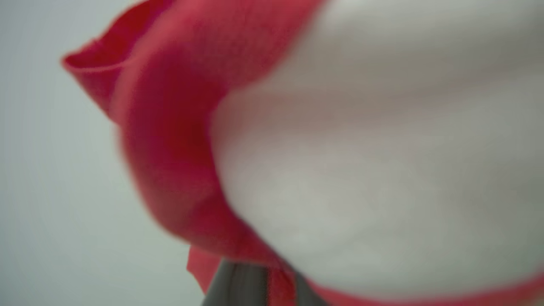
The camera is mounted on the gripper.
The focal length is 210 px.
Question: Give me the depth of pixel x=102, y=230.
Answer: About 0.411 meters.

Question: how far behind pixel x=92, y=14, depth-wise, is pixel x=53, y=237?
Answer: Just about 0.082 meters.

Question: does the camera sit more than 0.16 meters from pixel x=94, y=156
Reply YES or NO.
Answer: YES

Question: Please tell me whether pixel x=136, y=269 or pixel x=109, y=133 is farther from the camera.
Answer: Pixel x=136, y=269 is farther.

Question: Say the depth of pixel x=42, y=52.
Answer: I'd estimate 0.295 meters.

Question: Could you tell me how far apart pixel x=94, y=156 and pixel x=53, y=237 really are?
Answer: It comes to 0.189 meters.

